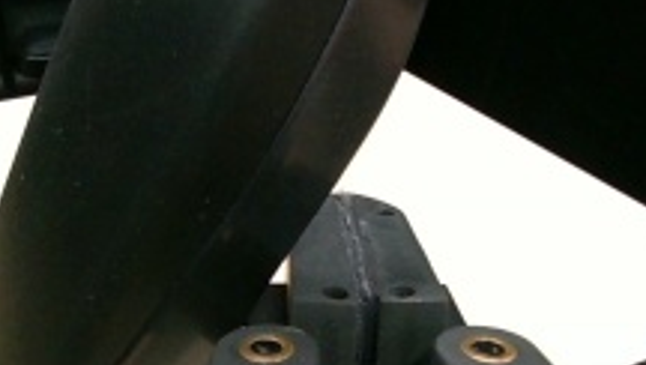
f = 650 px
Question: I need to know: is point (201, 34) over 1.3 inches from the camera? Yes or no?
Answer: yes

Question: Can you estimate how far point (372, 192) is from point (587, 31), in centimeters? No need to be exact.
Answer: I get 76 centimeters.

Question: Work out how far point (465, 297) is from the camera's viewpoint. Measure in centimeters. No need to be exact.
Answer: Its depth is about 37 centimeters.

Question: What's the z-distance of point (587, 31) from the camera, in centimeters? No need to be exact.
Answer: I'd estimate 107 centimeters.

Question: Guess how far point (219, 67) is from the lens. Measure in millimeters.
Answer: Looks like 78 millimeters.

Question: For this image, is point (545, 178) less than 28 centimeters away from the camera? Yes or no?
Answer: no

